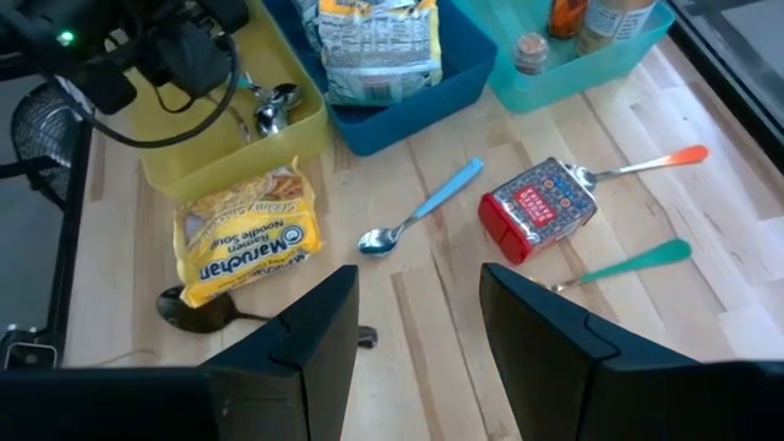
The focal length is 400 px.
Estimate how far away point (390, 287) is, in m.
0.376
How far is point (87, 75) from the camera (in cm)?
34.6
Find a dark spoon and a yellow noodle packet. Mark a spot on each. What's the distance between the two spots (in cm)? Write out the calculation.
Dark spoon: pixel (202, 310), depth ≈ 35.7 cm
Yellow noodle packet: pixel (248, 240), depth ≈ 35.8 cm
Offset in the image plane ≈ 7.5 cm
Depth offset = 35.8 - 35.7 = 0.1 cm
Distance = √(offset in the image plane² + depth offset²) = √(7.5² + 0.1²) = 7.5 cm
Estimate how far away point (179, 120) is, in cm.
48.6
